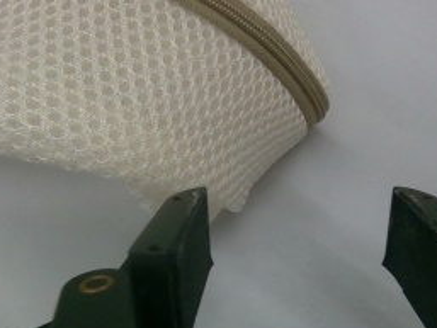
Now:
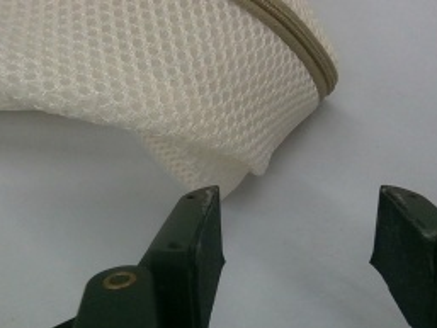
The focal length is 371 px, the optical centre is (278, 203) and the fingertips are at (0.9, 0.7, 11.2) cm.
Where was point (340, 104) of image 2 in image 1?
[333, 130]
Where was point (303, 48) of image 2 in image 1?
[288, 74]
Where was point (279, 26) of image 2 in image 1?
[261, 49]
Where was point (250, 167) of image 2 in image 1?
[222, 206]
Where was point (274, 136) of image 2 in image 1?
[252, 171]
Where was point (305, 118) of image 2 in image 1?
[291, 146]
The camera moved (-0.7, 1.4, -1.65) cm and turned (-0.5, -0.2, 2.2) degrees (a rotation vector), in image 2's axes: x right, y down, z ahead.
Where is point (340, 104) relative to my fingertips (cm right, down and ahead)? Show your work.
In image 1: (333, 130)
Lens distortion: small
With the camera's turn undone = (333, 130) rotated by (0.5, 0.2, -2.2) degrees = (332, 125)
Shift in y = 125 - 104 = 21 px
Pixels from centre = 125 - 203 = -78 px
Depth = (focal length * move down - pixels from centre * move ahead) / shift = (371 * 1.4 - (-78) * (-1.65)) / 21 = (519.4 - 128.7) / 21 = 390.7 / 21 = 18.6 cm
Right of the camera = (x - centre x) * depth / focal length = (340 - 278) * 18.6 / 371 = 3.1 cm
Down from the camera = (y - centre y) * depth / focal length = (104 - 203) * 18.6 / 371 = -5.0 cm
From the fingertips = (right, down, depth) - fingertips = (3.1, -5.0, 18.6) - (0.9, 0.7, 11.2) = (2.2, -5.7, 7.4) cm
If I closed now, would that point be between the fingertips? no
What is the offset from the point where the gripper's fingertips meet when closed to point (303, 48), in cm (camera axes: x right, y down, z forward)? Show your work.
In image 1: (288, 74)
Lens distortion: small
With the camera's turn undone = (288, 74) rotated by (0.5, 0.2, -2.2) degrees = (284, 70)
Shift in y = 70 - 48 = 22 px
Pixels from centre = 70 - 203 = -133 px
Depth = (focal length * move down - pixels from centre * move ahead) / shift = (371 * 1.4 - (-133) * (-1.65)) / 22 = (519.4 - 219.45) / 22 = 299.95 / 22 = 13.6 cm
Right of the camera = (x - centre x) * depth / focal length = (303 - 278) * 13.6 / 371 = 0.9 cm
Down from the camera = (y - centre y) * depth / focal length = (48 - 203) * 13.6 / 371 = -5.7 cm
From the fingertips = (right, down, depth) - fingertips = (0.9, -5.7, 13.6) - (0.9, 0.7, 11.2) = (0.0, -6.4, 2.4) cm
If I closed now, would that point be between the fingertips? no
